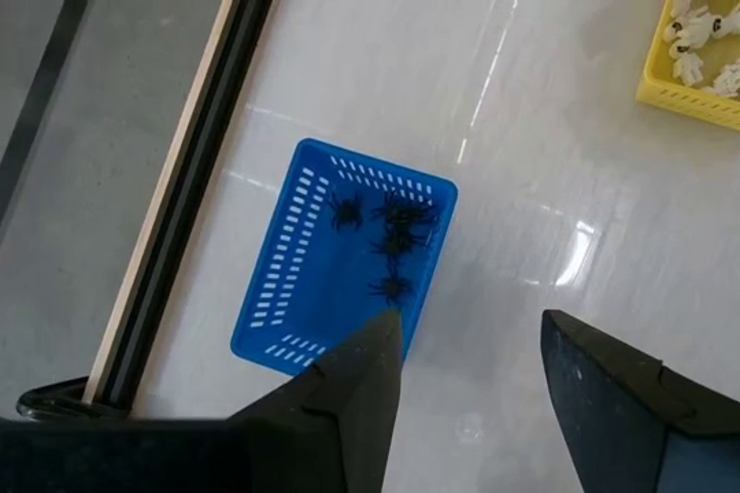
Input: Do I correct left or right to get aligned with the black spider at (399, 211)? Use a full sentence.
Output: The black spider at (399, 211) lies to the gripper's left.
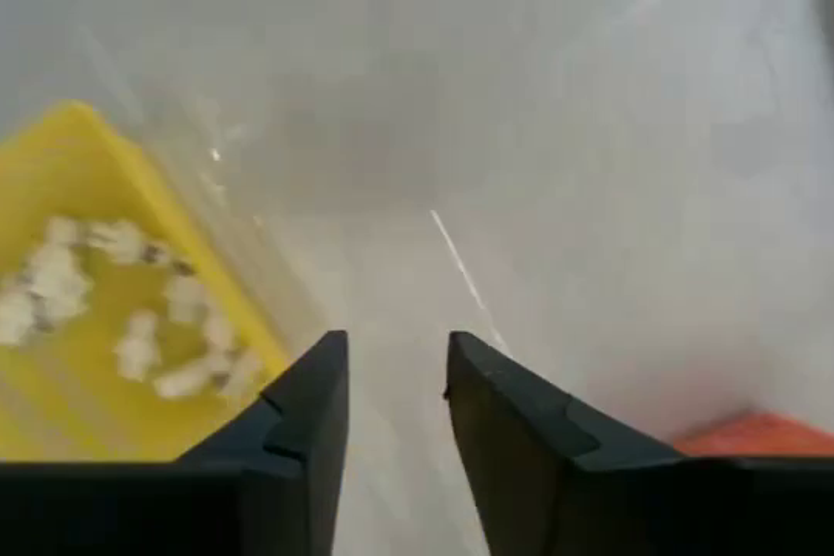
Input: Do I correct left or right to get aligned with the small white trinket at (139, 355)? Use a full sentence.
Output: The small white trinket at (139, 355) lies to the gripper's left.
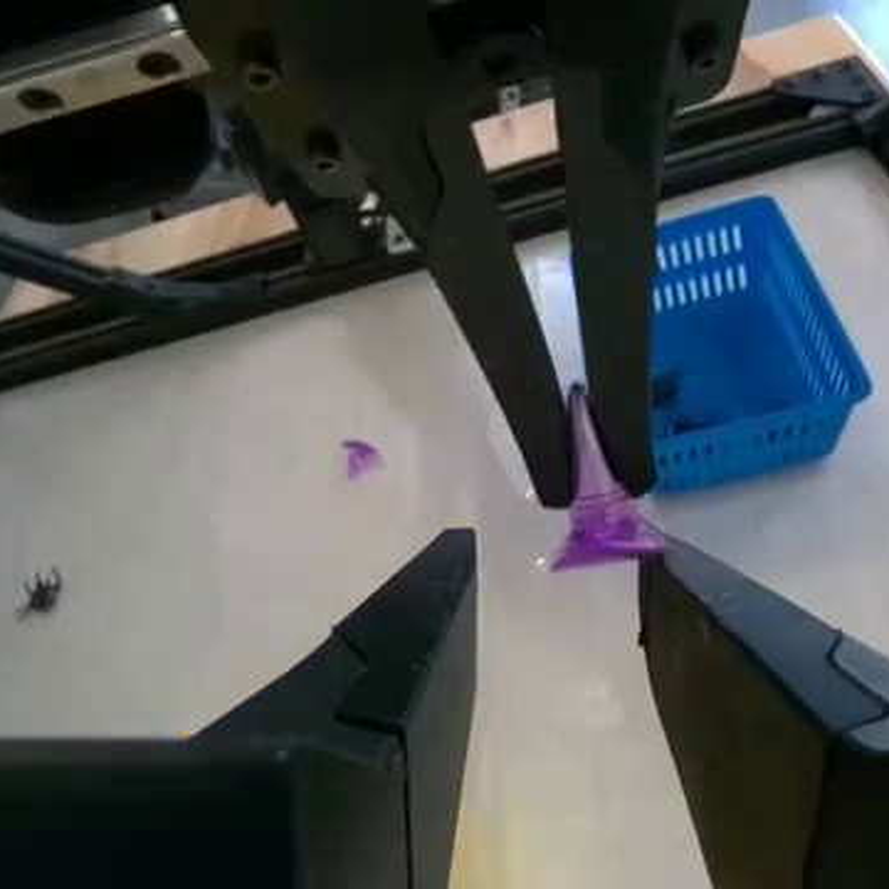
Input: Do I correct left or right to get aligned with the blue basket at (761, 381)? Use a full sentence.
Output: The blue basket at (761, 381) lies to the gripper's right.
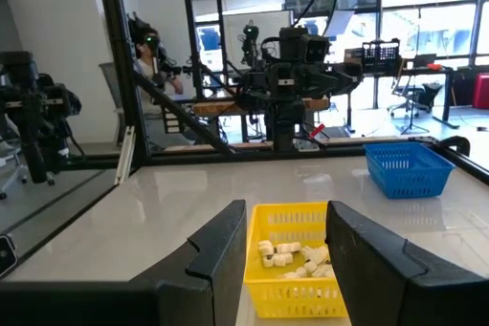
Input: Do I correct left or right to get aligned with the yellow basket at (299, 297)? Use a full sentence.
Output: The yellow basket at (299, 297) lies to the gripper's right.
